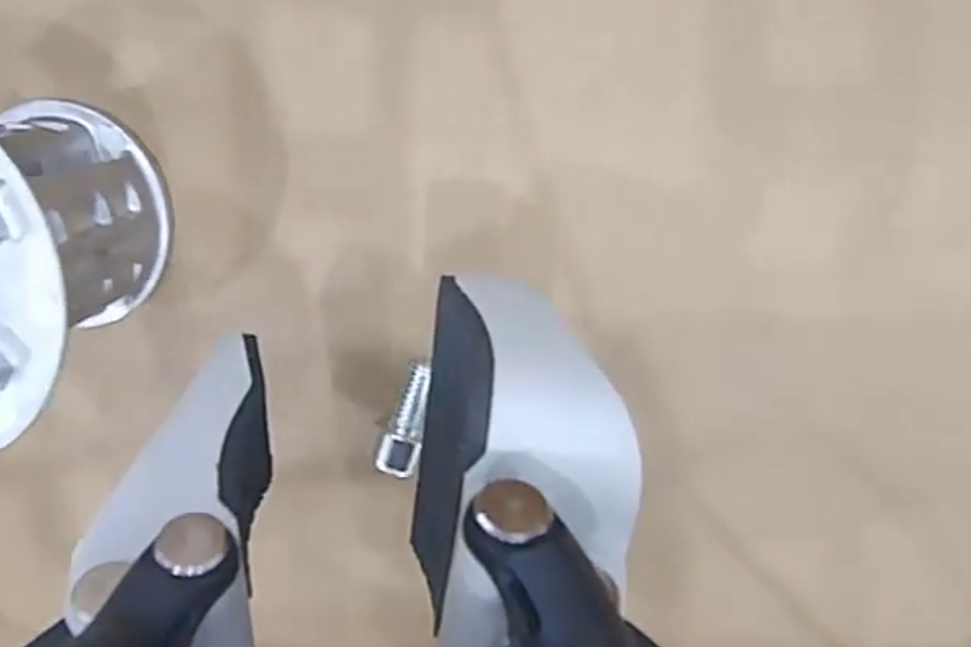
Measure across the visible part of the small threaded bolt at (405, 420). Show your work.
Real size ≈ 2.4 cm
Edges: (392, 474), (420, 362)
Size in the image = √((420 - 392)² + (474 - 362)²) = 115 px
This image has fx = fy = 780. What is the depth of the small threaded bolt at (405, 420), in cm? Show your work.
Depth = focal length × real size / size in the image = 780 × 2.4 / 115 = 16.3 cm
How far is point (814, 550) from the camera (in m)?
0.16
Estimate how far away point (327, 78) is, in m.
0.14
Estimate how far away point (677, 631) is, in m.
0.17
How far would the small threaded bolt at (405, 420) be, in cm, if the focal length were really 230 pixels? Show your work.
Depth = focal length × real size / size in the image = 230 × 2.4 / 115 = 4.8 cm
